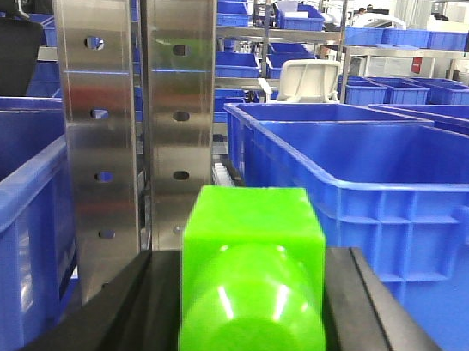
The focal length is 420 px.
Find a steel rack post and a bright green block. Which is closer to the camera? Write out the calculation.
Steel rack post: at (129, 106), depth ≈ 29.9 cm
Bright green block: at (252, 287), depth ≈ 7.9 cm
Depths: 7.9 < 29.9
Closer: bright green block
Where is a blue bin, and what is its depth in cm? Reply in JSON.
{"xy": [382, 175], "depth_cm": 78.3}
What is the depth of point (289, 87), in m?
2.626
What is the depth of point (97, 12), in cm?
27.7
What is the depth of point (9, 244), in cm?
26.1
